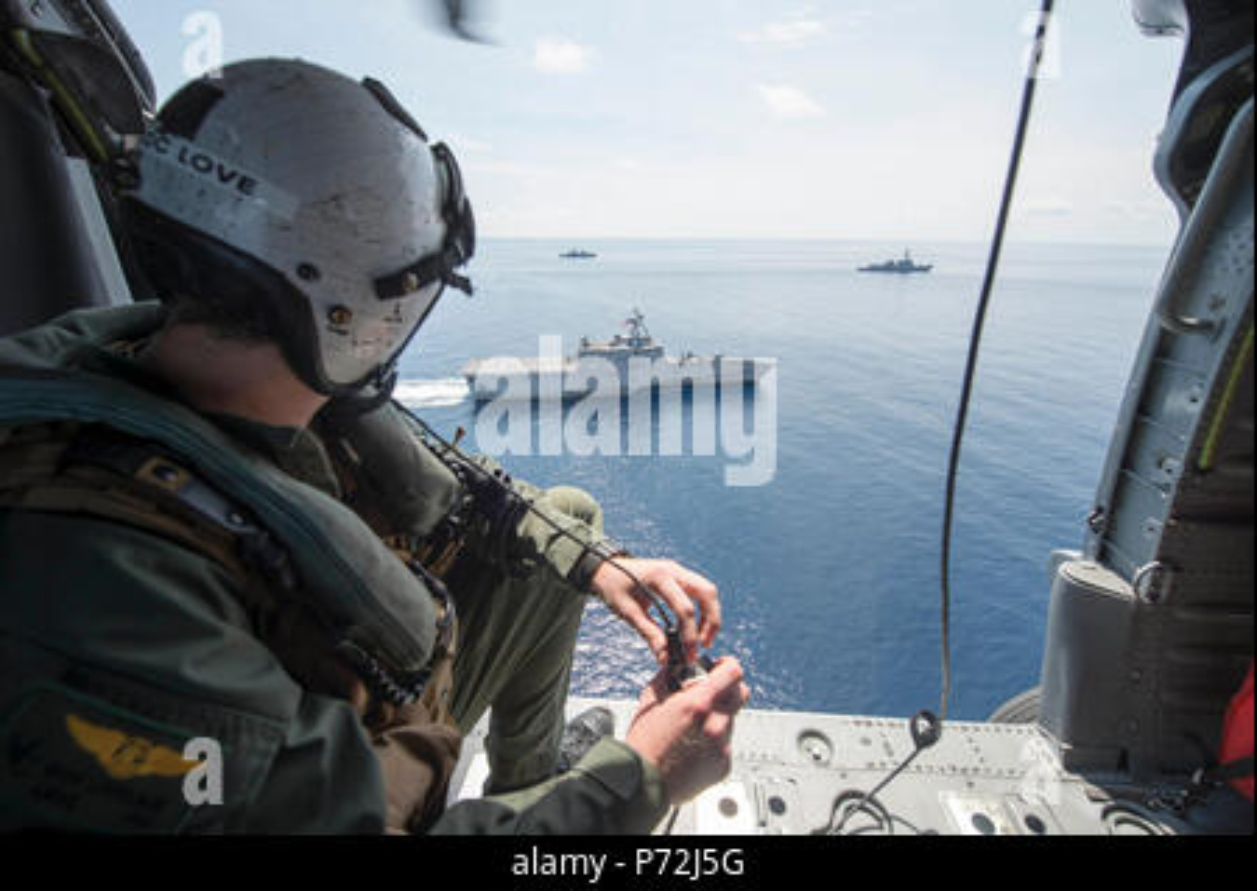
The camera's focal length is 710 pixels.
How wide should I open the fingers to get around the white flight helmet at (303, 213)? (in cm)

26.8 cm.

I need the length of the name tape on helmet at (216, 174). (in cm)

13.2 cm.

